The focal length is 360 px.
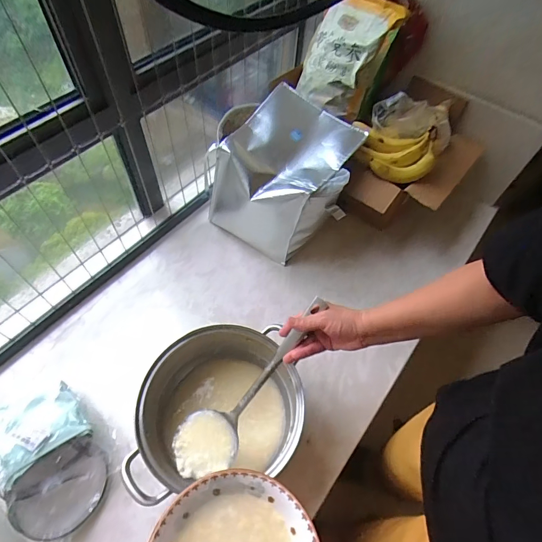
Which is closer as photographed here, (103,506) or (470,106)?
(103,506)

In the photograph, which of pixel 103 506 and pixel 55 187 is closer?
pixel 103 506

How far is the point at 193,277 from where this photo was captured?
100.3cm

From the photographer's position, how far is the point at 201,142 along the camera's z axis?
1.109 meters

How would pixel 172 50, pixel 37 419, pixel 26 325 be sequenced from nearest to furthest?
pixel 37 419, pixel 172 50, pixel 26 325

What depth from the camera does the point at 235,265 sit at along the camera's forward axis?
102.2 centimetres

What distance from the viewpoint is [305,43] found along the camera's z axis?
145.5 centimetres

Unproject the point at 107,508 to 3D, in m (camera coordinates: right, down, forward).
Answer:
(-0.315, 0.458, 0.699)

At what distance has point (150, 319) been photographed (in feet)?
3.031

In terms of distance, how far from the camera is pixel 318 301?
0.573 m

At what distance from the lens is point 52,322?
2.860 ft

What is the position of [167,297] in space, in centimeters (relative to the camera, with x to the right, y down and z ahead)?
(-27.5, 7.0, 96.7)

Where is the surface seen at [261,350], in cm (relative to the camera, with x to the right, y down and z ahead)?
(-2.1, 17.0, 77.4)

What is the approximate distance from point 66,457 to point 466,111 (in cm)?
128.6

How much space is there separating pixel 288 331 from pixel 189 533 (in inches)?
11.64

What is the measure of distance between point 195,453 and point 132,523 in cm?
23.2

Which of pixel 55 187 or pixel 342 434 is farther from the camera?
pixel 55 187

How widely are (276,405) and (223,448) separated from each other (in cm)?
18.1

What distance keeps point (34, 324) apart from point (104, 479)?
1.275 ft

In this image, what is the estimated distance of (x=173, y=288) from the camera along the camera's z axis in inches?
38.67

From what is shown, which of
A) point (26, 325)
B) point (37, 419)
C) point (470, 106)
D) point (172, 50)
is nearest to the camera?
point (37, 419)

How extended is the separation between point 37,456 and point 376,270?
87.6cm

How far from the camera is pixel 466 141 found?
1031 millimetres
